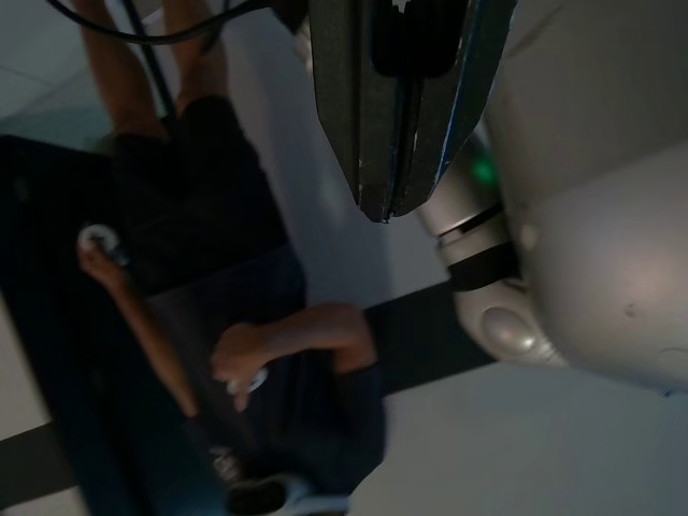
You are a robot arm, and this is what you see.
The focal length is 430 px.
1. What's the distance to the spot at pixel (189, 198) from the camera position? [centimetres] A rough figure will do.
92 cm
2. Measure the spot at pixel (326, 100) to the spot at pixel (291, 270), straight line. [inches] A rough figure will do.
35 in
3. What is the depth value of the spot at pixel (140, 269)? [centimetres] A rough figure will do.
92 cm
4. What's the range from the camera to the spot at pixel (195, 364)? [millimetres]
899 mm
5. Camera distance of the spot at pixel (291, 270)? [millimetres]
951 mm
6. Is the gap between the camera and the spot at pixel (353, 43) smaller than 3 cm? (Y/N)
N
